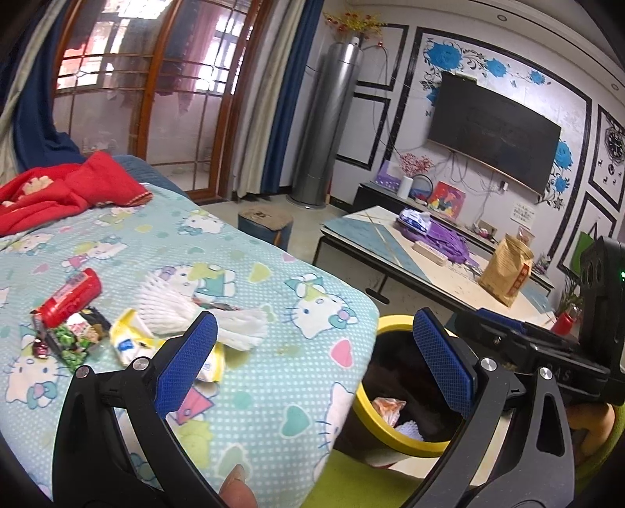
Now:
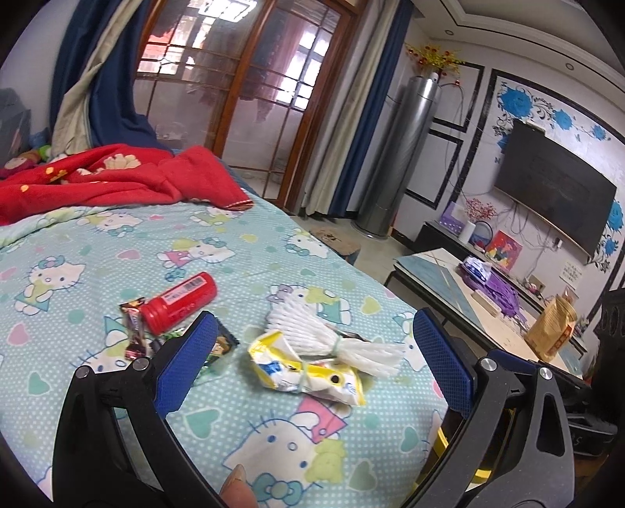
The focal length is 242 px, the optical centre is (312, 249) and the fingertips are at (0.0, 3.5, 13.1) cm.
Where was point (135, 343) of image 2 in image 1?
[37, 342]
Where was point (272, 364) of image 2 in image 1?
[124, 342]
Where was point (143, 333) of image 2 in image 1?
[43, 332]
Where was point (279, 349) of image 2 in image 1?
[136, 328]
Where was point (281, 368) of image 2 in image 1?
[133, 346]
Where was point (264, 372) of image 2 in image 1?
[117, 350]
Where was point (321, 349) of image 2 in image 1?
[182, 324]
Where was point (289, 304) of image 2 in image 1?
[150, 282]
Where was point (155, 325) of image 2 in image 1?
[50, 323]
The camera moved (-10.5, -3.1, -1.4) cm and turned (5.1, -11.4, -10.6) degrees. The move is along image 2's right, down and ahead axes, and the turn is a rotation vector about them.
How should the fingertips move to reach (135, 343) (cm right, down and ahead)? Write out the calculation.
Same point in image 1: (37, 342)
Lens distortion: too large to triangulate
Depth ≈ 16.0 cm
Right of the camera ≈ -15.9 cm
Down from the camera ≈ 8.5 cm
From the fingertips = (right, down, depth) - fingertips = (-15.9, 8.5, 16.0) - (0.0, 3.5, 13.1) = (-15.9, 5.0, 2.9) cm
Is that point where the fingertips would close? no
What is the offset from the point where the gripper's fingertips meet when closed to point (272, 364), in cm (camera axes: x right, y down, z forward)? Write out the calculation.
Same point in image 1: (124, 342)
Lens distortion: too large to triangulate
Depth ≈ 18.2 cm
Right of the camera ≈ -3.4 cm
Down from the camera ≈ 9.6 cm
From the fingertips = (right, down, depth) - fingertips = (-3.4, 9.6, 18.2) - (0.0, 3.5, 13.1) = (-3.4, 6.1, 5.1) cm
Is that point where the fingertips would close? no
